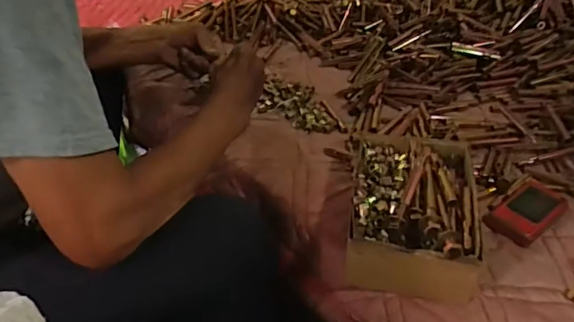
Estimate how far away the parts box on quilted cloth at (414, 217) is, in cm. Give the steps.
Opposite edges: (416, 136), (416, 297)
Physical size ≈ 17.9 cm
Size in pixels = 297 - 136 = 161 px
Focal length ≈ 510 px
Depth = focal length * physical size / size in pixels = 510 * 17.9 / 161 = 56.7 cm
